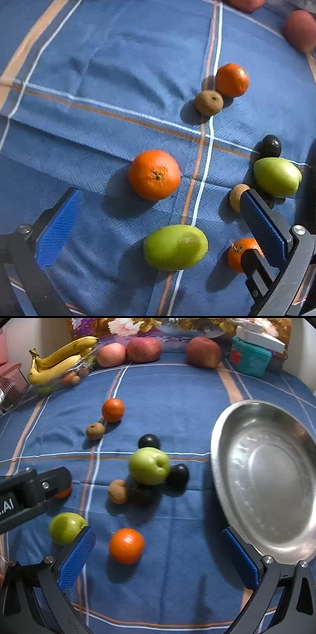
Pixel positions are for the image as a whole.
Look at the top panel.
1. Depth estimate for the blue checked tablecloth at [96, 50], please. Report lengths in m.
Around 0.180 m
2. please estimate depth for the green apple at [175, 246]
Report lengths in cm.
Around 11.8 cm
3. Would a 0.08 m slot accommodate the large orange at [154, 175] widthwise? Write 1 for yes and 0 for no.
1
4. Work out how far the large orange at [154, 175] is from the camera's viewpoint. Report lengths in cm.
Around 13.1 cm
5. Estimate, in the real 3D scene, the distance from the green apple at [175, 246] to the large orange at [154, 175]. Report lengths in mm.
Around 56 mm
